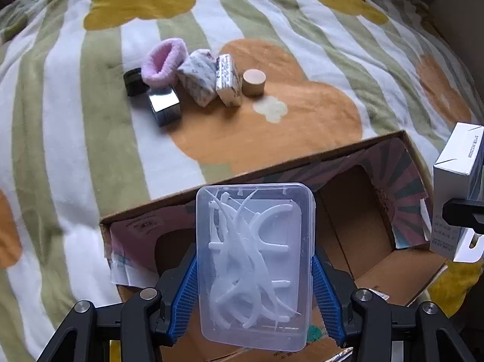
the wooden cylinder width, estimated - 0.032 m
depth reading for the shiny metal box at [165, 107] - 0.254 m
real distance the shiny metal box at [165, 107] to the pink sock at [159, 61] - 0.077 m
